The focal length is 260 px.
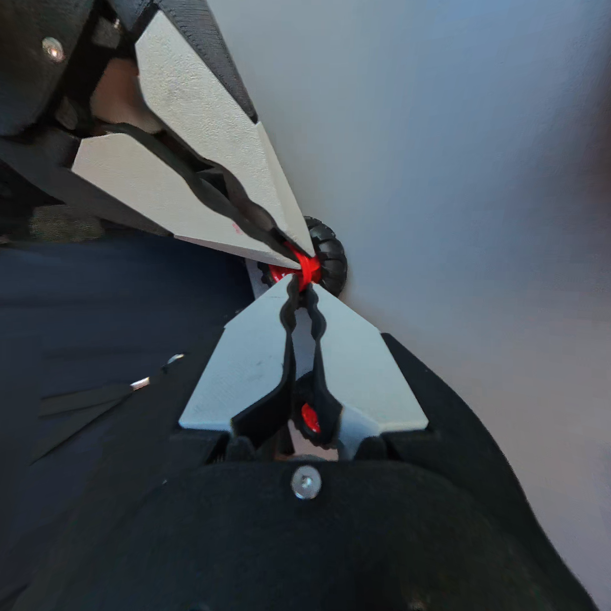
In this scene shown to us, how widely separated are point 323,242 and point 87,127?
0.356ft

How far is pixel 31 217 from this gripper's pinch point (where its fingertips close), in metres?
0.364

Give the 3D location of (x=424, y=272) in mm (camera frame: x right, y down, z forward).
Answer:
(62, -17, 133)

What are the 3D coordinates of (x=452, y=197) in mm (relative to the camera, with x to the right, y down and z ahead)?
(66, -48, 114)

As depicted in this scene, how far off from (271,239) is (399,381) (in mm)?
90

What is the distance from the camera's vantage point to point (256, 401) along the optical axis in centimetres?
6.9

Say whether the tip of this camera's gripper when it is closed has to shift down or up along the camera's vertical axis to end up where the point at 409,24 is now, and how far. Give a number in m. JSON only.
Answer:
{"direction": "up", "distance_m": 0.097}

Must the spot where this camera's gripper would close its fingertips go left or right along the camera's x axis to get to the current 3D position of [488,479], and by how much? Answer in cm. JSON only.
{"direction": "right", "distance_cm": 3.9}

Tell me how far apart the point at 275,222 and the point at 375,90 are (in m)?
0.074

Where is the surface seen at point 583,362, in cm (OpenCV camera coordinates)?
(11.9, 2.4, 10.9)

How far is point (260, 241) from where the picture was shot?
123 millimetres

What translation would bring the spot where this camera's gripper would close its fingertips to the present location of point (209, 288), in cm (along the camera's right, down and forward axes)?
(-11.6, -0.7, 15.7)

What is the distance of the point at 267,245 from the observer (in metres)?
0.125

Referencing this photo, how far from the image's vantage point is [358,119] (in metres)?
0.124

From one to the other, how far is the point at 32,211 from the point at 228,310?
0.252 metres

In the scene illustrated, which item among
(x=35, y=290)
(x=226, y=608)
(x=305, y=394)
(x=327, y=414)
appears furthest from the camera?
(x=35, y=290)

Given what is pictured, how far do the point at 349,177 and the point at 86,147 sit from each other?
0.114 metres

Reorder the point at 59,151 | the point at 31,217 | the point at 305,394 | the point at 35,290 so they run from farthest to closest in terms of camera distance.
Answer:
the point at 31,217 > the point at 35,290 > the point at 305,394 > the point at 59,151

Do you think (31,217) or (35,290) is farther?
(31,217)

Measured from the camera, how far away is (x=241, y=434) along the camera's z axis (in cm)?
6.3

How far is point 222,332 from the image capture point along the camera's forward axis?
0.094 meters

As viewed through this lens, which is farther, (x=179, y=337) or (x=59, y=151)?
(x=179, y=337)

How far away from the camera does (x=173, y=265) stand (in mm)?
301

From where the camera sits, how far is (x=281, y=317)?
10.3cm

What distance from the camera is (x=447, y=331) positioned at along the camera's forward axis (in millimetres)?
138

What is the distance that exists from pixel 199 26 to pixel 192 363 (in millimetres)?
111
